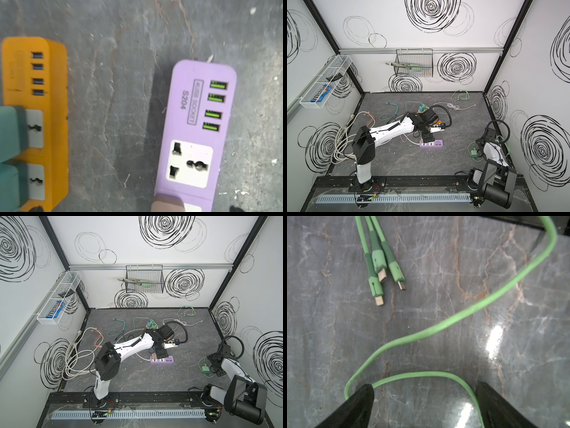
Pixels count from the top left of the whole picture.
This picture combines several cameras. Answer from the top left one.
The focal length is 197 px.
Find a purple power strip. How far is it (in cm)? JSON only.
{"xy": [196, 113], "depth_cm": 15.7}
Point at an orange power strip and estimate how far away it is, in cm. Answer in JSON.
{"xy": [55, 82], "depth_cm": 18.5}
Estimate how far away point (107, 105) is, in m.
0.20
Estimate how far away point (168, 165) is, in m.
0.17
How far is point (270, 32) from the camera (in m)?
0.17
